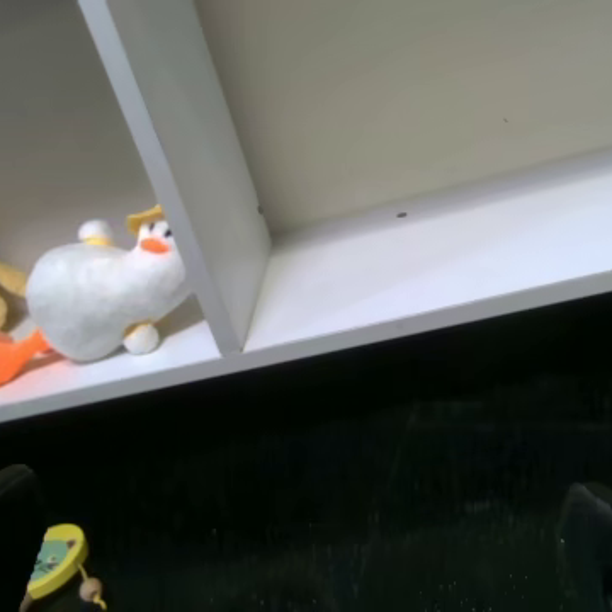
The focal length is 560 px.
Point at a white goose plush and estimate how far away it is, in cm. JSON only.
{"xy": [104, 289], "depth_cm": 33.7}
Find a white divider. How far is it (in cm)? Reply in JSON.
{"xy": [147, 31], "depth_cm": 28.3}
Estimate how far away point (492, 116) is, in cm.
45.0
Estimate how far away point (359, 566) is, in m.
0.28
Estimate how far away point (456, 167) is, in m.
0.47
